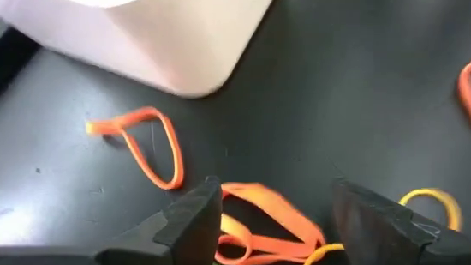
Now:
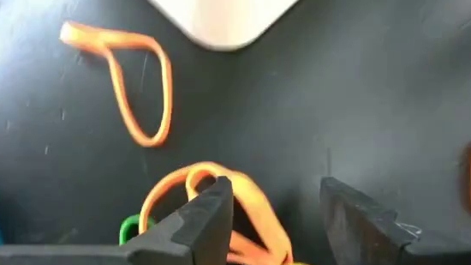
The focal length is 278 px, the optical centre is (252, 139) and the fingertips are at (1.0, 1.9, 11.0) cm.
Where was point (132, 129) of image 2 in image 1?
[154, 180]
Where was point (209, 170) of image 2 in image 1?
[226, 190]
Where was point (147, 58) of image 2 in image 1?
[153, 125]
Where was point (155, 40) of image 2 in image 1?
[154, 109]
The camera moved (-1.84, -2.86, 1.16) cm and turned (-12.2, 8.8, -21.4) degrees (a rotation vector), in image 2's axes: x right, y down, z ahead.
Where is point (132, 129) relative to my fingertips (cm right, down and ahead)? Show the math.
Match in image 1: (154, 180)
Lens distortion: small
With the camera's turn undone = (154, 180) rotated by (12.2, -8.8, 21.4) degrees = (105, 73)
Shift in y = 73 − 129 = -56 px
Pixels from centre = 73 − 139 = -66 px
Depth = (focal length × move down − pixels from centre × move ahead) ÷ shift = (278 × (-2.86) − (-66) × 1.16) ÷ (-56) = (-795.08 − (-76.56)) ÷ (-56) = -718.52 ÷ (-56) = 12.8 cm
Right of the camera = (x − centre x) × depth ÷ focal length = (132 − 252) × 12.8 ÷ 278 = -5.5 cm
Down from the camera = (y − centre y) × depth ÷ focal length = (129 − 139) × 12.8 ÷ 278 = -0.5 cm
From the fingertips = (right, down, depth) − fingertips = (-5.5, -0.5, 12.8) − (1.0, 1.9, 11.0) = (-6.5, -2.4, 1.8) cm
Would the fingertips close on that exact spot? no
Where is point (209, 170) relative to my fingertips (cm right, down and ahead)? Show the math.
Match in image 1: (226, 190)
Lens distortion: small
With the camera's turn undone = (226, 190) rotated by (12.2, -8.8, 21.4) degrees = (177, 111)
Shift in y = 111 − 170 = -59 px
Pixels from centre = 111 − 139 = -28 px
Depth = (focal length × move down − pixels from centre × move ahead) ÷ shift = (278 × (-2.86) − (-28) × 1.16) ÷ (-59) = (-795.08 − (-32.48)) ÷ (-59) = -762.6 ÷ (-59) = 12.9 cm
Right of the camera = (x − centre x) × depth ÷ focal length = (209 − 252) × 12.9 ÷ 278 = -2.0 cm
Down from the camera = (y − centre y) × depth ÷ focal length = (170 − 139) × 12.9 ÷ 278 = 1.4 cm
From the fingertips = (right, down, depth) − fingertips = (-2.0, 1.4, 12.9) − (1.0, 1.9, 11.0) = (-3.0, -0.5, 1.9) cm
Would the fingertips close on that exact spot? no
